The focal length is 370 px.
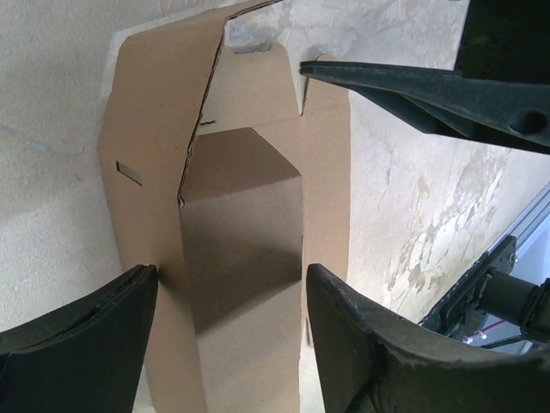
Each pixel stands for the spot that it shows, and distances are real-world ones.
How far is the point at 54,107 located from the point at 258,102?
0.117m

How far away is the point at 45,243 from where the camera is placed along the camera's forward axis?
0.573 ft

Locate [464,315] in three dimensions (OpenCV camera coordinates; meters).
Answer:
(0.267, 0.154, 0.537)

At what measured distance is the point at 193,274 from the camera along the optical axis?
123mm

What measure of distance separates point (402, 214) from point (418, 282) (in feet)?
0.370

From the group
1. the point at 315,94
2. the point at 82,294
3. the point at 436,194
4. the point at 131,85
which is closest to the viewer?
the point at 131,85

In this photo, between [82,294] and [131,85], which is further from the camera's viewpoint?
[82,294]

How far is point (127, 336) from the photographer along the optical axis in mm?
108

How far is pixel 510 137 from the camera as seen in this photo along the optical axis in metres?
0.152

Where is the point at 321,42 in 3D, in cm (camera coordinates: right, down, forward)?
(3.2, -11.2, 25.6)

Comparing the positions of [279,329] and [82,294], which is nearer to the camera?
[279,329]

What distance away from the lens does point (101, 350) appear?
0.088 meters

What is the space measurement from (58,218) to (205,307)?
0.100 m

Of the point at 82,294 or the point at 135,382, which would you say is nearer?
the point at 135,382

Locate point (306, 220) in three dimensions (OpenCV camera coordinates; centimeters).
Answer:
(2.4, 1.1, 29.1)

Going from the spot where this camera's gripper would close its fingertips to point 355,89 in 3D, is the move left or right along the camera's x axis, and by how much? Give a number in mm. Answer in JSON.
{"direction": "right", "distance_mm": 53}

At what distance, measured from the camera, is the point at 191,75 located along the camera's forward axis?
12.2 cm

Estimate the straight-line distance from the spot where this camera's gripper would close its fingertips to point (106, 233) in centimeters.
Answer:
8.7

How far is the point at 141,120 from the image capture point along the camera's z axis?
14.3cm

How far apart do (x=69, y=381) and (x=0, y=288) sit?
13.1cm

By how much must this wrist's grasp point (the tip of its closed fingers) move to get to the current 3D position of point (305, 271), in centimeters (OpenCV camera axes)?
(4.2, 2.6, 15.4)

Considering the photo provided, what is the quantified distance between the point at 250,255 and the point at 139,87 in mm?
82

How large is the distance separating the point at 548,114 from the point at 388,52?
0.206 meters

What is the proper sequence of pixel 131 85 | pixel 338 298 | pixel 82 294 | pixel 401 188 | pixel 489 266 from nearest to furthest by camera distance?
pixel 338 298 < pixel 131 85 < pixel 82 294 < pixel 401 188 < pixel 489 266

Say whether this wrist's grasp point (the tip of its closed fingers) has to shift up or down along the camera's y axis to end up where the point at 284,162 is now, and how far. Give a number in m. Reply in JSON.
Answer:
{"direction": "up", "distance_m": 0.044}

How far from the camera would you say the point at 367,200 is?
339mm

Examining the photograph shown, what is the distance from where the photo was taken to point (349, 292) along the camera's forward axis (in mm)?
111
